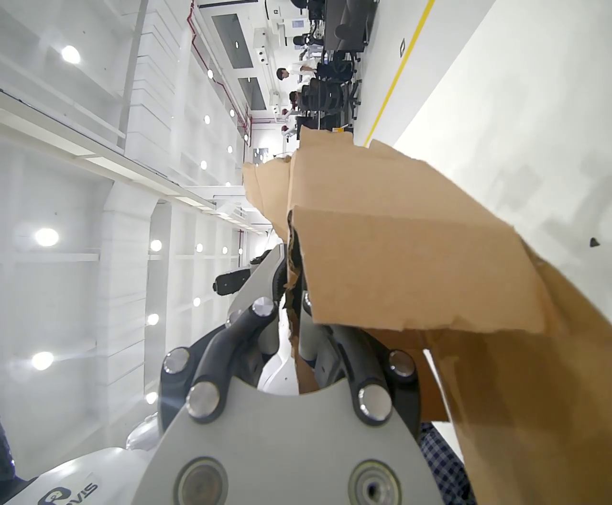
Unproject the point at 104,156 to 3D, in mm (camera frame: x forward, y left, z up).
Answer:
(3313, 3107, 1342)

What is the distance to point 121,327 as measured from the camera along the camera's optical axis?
3830 mm

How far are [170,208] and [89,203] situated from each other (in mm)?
1444

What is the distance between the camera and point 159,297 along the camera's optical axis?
4.500 metres

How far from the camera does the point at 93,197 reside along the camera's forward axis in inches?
150.89

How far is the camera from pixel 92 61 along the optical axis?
11.197ft

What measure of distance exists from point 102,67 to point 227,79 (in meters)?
3.340

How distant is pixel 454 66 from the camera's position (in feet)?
1.007

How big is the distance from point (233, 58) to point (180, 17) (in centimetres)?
172.0

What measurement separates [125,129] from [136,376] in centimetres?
454.7

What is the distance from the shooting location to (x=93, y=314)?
3736 millimetres

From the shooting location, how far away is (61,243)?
3.384 metres

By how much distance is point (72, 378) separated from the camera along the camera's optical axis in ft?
10.443

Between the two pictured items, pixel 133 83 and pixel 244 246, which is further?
pixel 244 246

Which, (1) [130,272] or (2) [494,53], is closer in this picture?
(2) [494,53]

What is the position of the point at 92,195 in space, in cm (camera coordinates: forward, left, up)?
(383.1, 379.7, 85.6)

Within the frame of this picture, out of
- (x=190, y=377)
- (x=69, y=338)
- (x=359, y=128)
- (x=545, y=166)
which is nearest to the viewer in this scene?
(x=190, y=377)

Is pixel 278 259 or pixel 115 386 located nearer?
pixel 278 259

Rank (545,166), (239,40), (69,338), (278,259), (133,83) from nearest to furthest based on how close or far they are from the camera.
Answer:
(278,259) → (545,166) → (69,338) → (133,83) → (239,40)

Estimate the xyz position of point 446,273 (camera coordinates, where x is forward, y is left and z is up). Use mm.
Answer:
(70, -45, -10)

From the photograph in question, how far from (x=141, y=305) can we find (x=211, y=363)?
538.6 centimetres

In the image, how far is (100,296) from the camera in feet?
12.263

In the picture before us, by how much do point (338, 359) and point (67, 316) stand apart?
17.030ft
